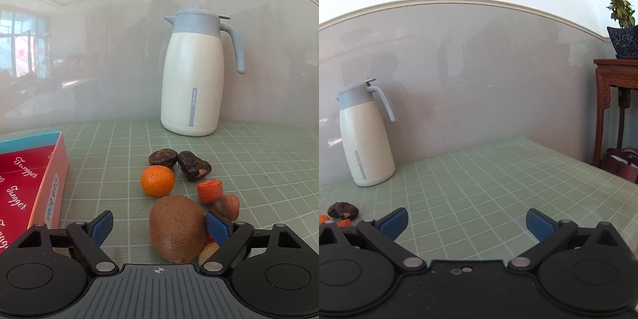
The distance from the spot at column 333, row 162 to the cream thermos located at column 365, row 140 is 21.4 cm.
As far as I can tell, the spot at column 536, row 223 is 11.1 cm from the camera.
The depth of the green gridded desk located at column 497, row 184 is 36.4 cm.
Comparing how far the cream thermos located at column 365, row 140 and the spot at column 333, row 162 are from the camera, the nearer is the cream thermos located at column 365, row 140.
Measured point to point, the spot at column 477, row 213 and the green gridded desk located at column 497, row 184 are 9.6 cm apart.
The distance of the spot at column 508, row 104 from the spot at column 360, row 104 is about 48.1 cm.
Looking at the spot at column 477, row 213 and the spot at column 508, row 104, what sits nearer the lens is the spot at column 477, row 213.
The distance of the spot at column 415, row 139 from the spot at column 536, row 223 is about 49.8 cm.
